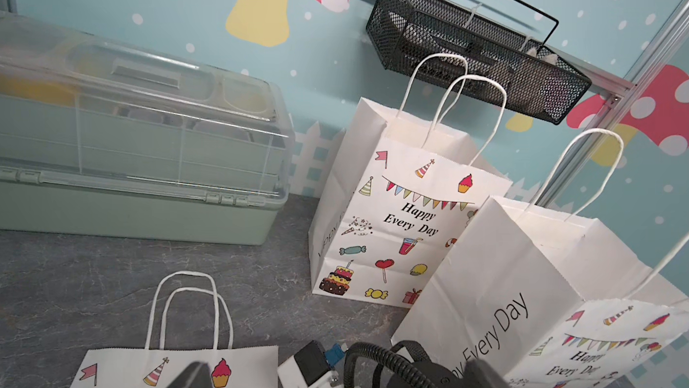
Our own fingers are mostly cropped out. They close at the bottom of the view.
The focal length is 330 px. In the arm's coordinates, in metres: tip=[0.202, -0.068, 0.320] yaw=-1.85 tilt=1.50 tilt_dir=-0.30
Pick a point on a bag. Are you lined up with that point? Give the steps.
Bag: at (390, 222)
Going straight down, the gripper lands: below the picture
Gap right in the picture ~ 0.136 m
Gap up in the picture ~ 0.328 m
Picture right, in the arm's axes = (cos(yaw), sin(yaw)) = (cos(-1.85), sin(-1.85)) = (-0.276, -0.961)
Picture up, in the arm's axes = (-sin(yaw), cos(yaw)) = (0.961, -0.276)
Move = gap right * picture right + gap up * picture up = 0.136 * (-0.276, -0.961) + 0.328 * (0.961, -0.276) = (0.278, -0.221) m
Goal = tip + move = (0.202, -0.068) + (0.278, -0.221) = (0.480, -0.289) m
Distance to move = sqrt(0.278**2 + (-0.221)**2) = 0.355 m
Lined up (within 0.02 m)? 0.355 >= 0.02, so no
